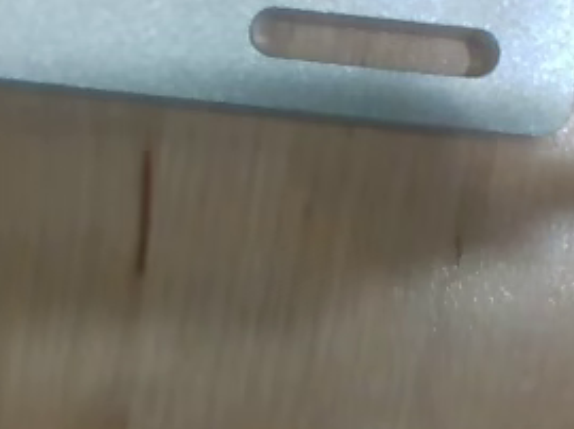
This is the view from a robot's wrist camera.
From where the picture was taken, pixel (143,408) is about 6.8 in away.
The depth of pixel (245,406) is 6.8 in.
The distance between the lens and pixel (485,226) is 6.8 in.
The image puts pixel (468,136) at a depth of 6.8 in.
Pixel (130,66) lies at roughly 6.5 in from the camera.
